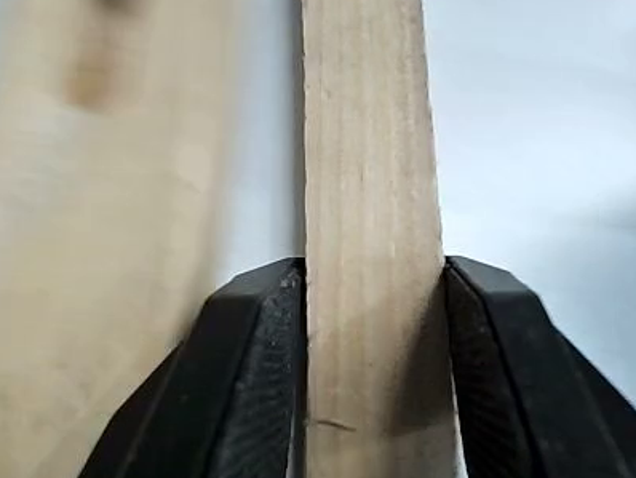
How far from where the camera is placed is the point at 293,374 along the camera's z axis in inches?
3.36

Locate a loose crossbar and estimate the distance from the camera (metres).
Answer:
(369,93), 0.106 metres

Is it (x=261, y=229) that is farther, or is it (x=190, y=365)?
(x=261, y=229)

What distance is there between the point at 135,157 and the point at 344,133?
42 millimetres

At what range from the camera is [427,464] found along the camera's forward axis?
8.3 centimetres

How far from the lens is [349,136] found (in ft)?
0.332

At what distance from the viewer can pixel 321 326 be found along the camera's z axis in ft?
0.294

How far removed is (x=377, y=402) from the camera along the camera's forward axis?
0.281 ft

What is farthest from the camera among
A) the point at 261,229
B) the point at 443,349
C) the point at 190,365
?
the point at 261,229

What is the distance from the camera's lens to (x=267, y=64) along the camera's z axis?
12.1 cm

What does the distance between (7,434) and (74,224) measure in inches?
1.36

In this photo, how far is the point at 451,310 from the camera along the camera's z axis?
8.8cm

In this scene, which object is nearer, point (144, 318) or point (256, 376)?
point (256, 376)

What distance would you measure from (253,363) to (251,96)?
0.238 ft

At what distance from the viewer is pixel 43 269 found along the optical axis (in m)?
0.087

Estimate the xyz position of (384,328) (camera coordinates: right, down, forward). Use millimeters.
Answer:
(12, 17, 89)

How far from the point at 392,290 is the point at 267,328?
2.8 cm

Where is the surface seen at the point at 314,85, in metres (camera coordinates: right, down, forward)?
(-0.001, -0.034, 0.106)
